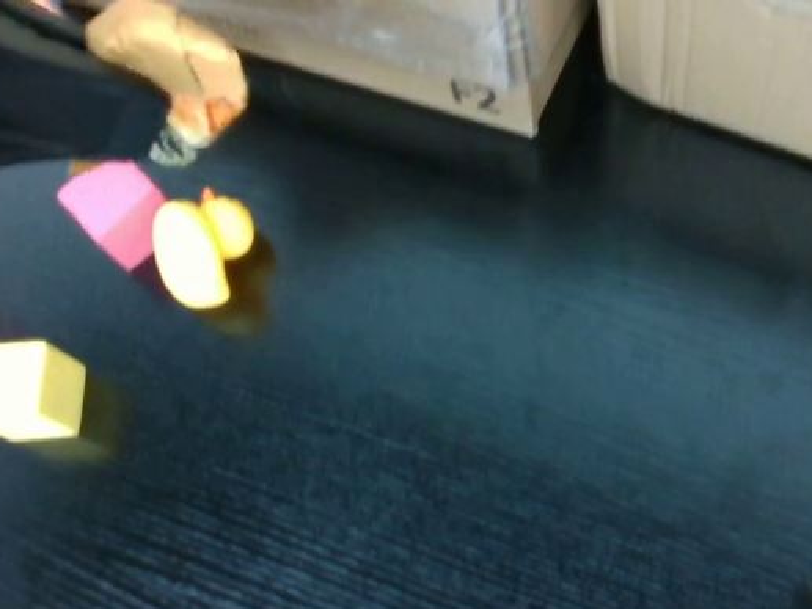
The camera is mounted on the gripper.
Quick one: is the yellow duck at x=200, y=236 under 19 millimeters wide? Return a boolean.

false

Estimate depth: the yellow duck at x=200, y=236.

The depth is 17.4 inches.

